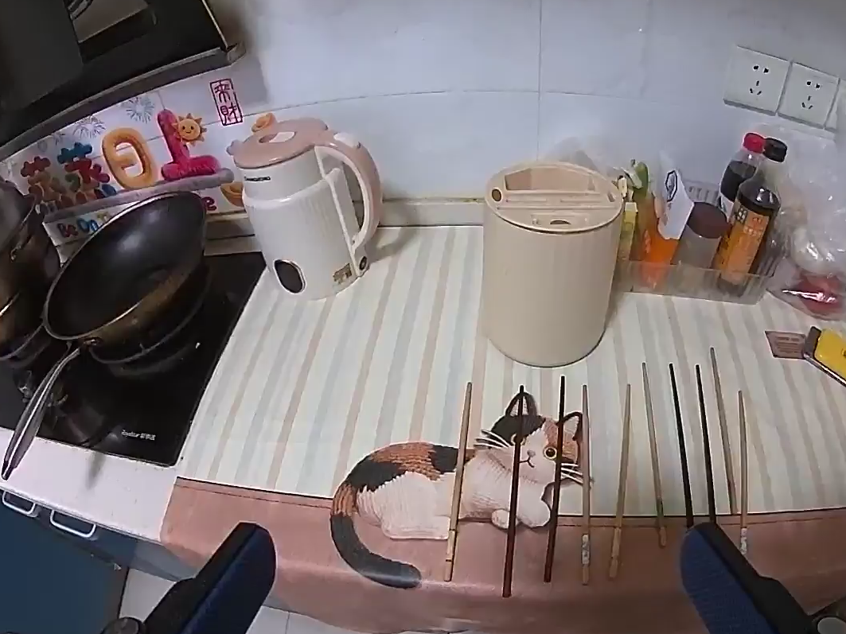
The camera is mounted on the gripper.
What would you say the width of the beige utensil holder is?
Answer: about 14.1 cm
What length does the beige utensil holder have?
Answer: about 24.5 cm
The beige utensil holder or the dark stove: which one is nearer the camera?
Answer: the beige utensil holder
